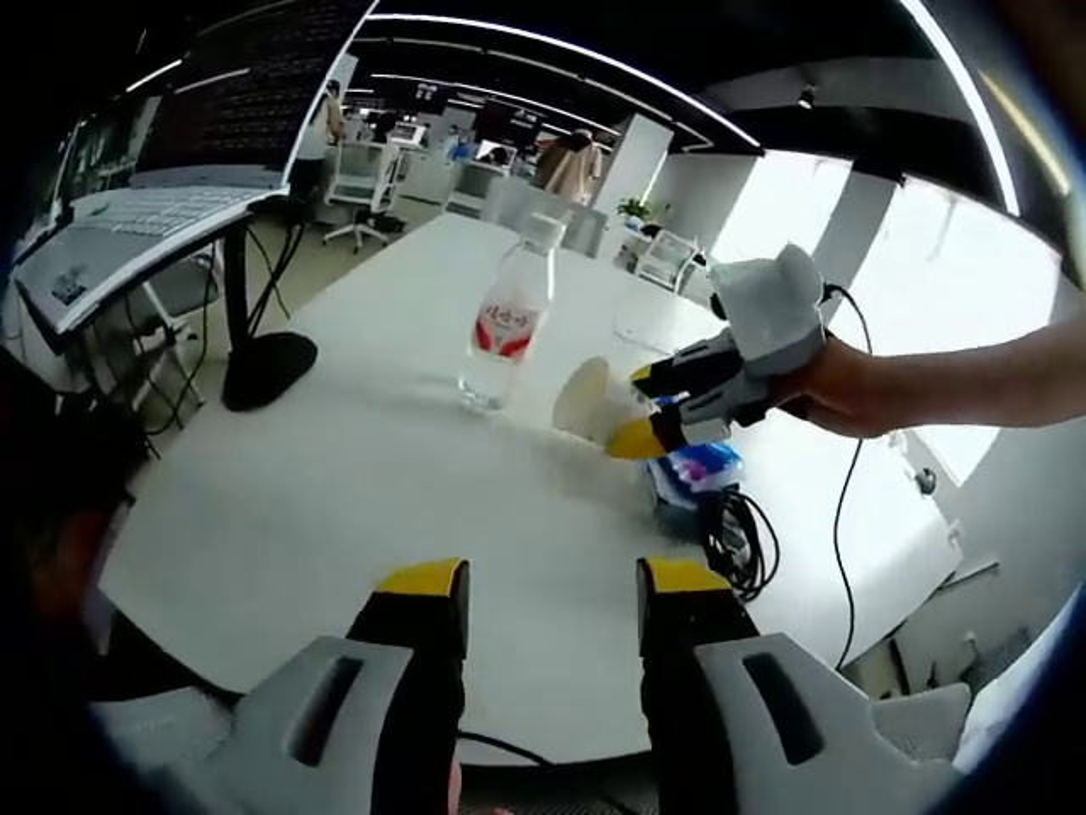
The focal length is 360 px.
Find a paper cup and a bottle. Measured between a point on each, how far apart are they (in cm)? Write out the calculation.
Paper cup: pixel (598, 403), depth ≈ 26.0 cm
Bottle: pixel (515, 306), depth ≈ 25.9 cm
Difference across the image ≈ 9.4 cm
Depth difference = 26.0 − 25.9 = 0.1 cm
Distance = √(difference across the image² + depth difference²) = √(9.4² + 0.1²) = 9.4 cm
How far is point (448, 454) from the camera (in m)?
0.268
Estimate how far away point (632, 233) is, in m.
3.286
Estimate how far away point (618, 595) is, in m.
0.222
